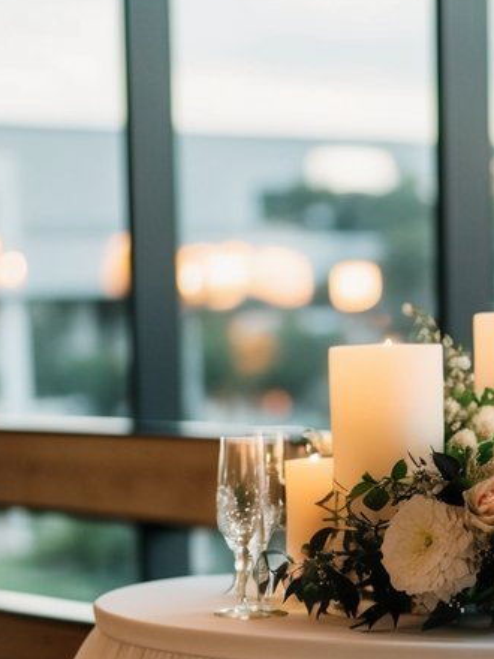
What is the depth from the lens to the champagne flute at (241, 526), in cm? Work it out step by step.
Edges: (241, 435), (241, 618)
Real size across the view ~ 21.7 cm
Size in pixels = 618 - 435 = 183 px
Focal length ~ 2040 px
Distance from the camera = focal length * real size / size in pixels = 2040 * 21.7 / 183 = 241.9 cm
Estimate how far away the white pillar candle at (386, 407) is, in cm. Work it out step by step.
Edges: (346, 345), (346, 492)
Real size across the view ~ 16.5 cm
Size in pixels = 492 - 345 = 147 px
Distance from the camera = focal length * real size / size in pixels = 2040 * 16.5 / 147 = 229.0 cm
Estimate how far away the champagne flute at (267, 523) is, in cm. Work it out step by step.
Edges: (271, 431), (266, 614)
Real size across the view ~ 22.0 cm
Size in pixels = sqrt((271 - 266)**2 + (614 - 431)**2) = 183 px
Distance from the camera = focal length * real size / size in pixels = 2040 * 22.0 / 183 = 245.2 cm
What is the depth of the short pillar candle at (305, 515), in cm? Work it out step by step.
Edges: (300, 458), (300, 560)
Real size across the view ~ 12.3 cm
Size in pixels = 560 - 458 = 102 px
Distance from the camera = focal length * real size / size in pixels = 2040 * 12.3 / 102 = 246.0 cm
